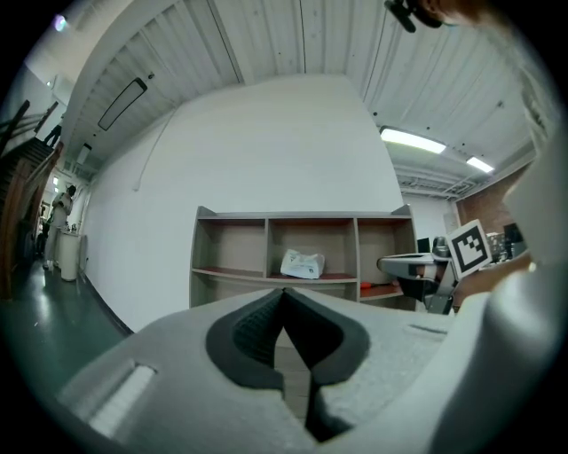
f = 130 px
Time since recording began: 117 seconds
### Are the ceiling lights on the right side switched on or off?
Switched on.

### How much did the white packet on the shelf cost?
The photo doesn't show a price, so I can't tell.

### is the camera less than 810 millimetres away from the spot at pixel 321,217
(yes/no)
Yes

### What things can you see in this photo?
There is a shelf unit with a white packet on it, a black-and-white square marker, a white wall, ceiling lights, a person in the distance and the gripper's dark jaws.

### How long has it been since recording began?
It has been 117 seconds since recording began.

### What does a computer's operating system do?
It manages the computer's hardware and lets other programs run on it.

